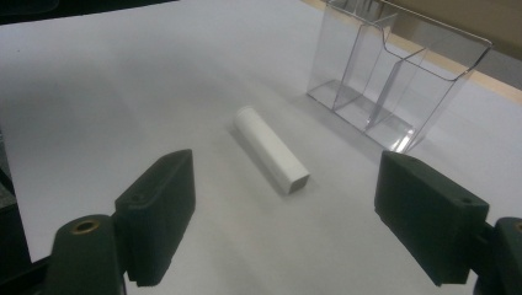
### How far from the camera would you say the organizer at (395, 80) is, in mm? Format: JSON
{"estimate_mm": 223}

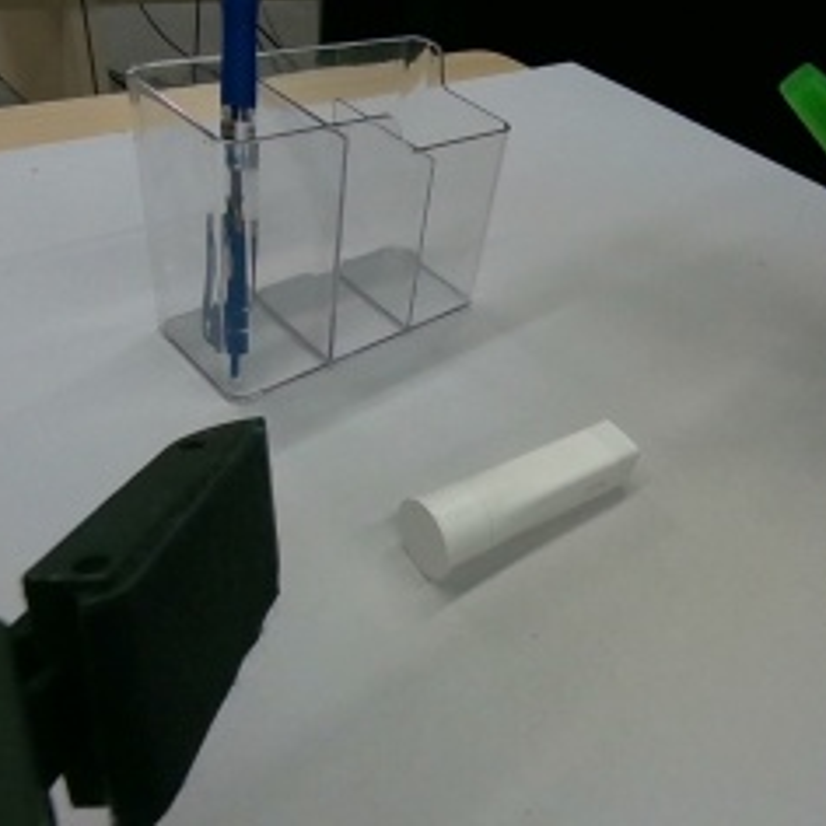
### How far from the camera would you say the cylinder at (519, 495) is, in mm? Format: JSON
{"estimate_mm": 243}

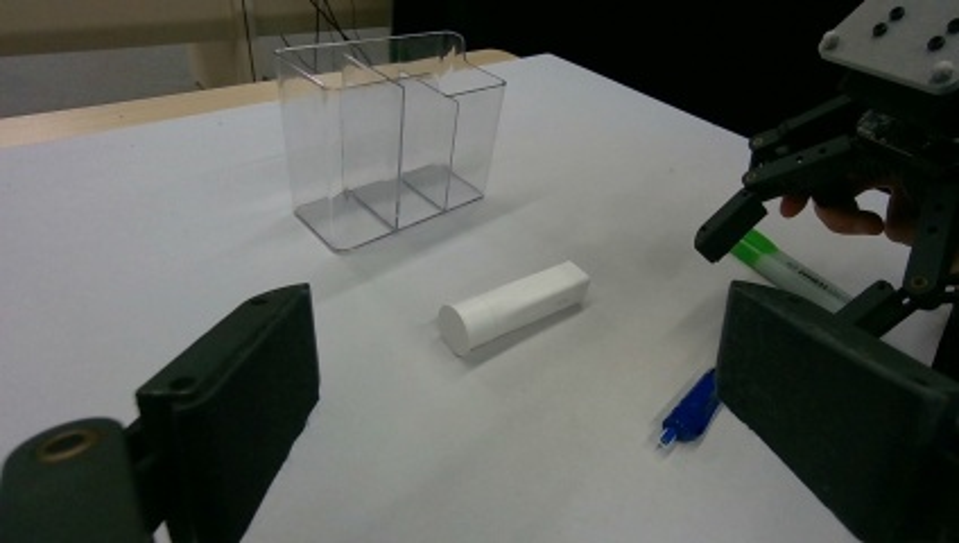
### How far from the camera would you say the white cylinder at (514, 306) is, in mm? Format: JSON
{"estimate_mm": 252}

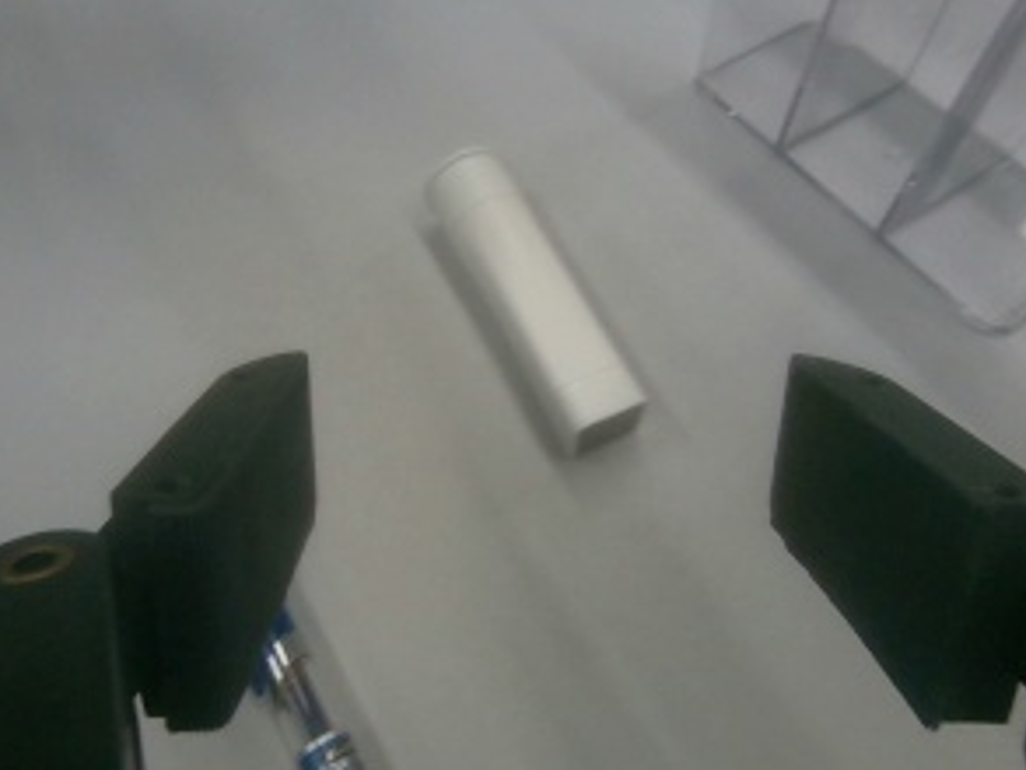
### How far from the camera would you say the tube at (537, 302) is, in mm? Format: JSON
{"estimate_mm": 192}

